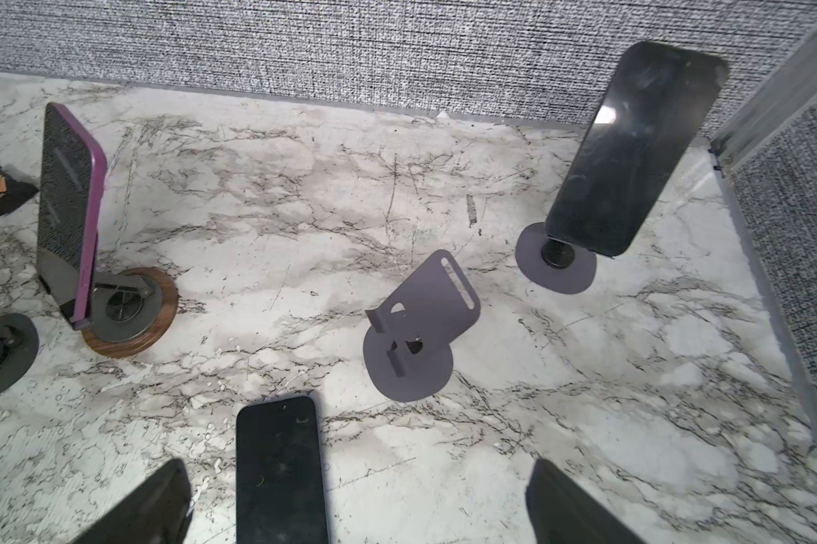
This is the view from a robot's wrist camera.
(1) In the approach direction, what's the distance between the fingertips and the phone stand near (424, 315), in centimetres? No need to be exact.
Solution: 17 centimetres from the fingertips.
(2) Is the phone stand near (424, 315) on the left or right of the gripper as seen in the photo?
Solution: Right, I think.
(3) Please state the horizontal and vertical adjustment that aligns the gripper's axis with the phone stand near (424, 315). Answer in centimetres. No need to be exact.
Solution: You'd move 5 centimetres to the right and 5 centimetres down.
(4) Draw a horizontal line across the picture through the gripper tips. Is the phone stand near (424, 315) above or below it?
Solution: In the picture, the phone stand near (424, 315) is above the gripper tips.
